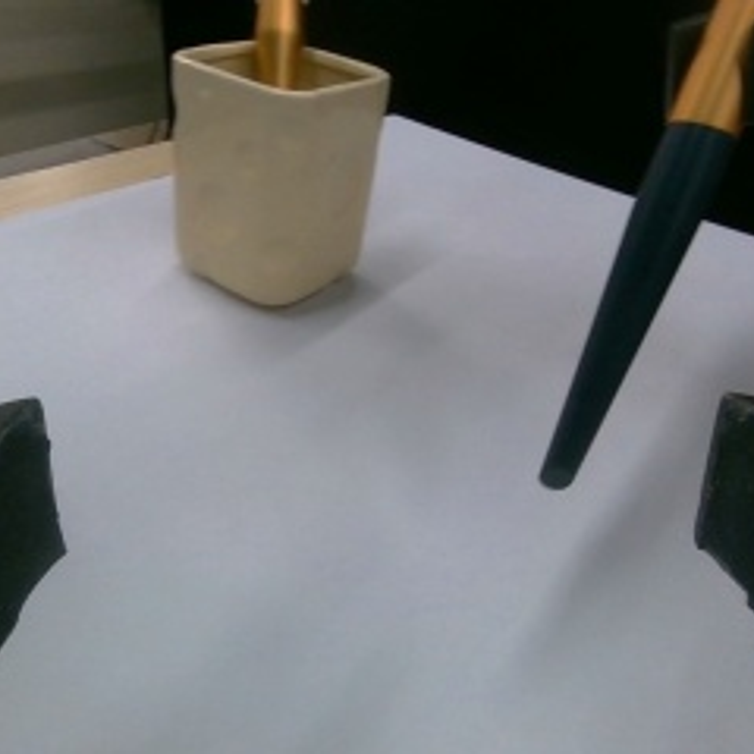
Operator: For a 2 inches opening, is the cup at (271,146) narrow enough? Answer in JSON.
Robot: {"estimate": false}
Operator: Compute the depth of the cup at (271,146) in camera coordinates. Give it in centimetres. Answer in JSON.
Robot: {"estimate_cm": 29.0}
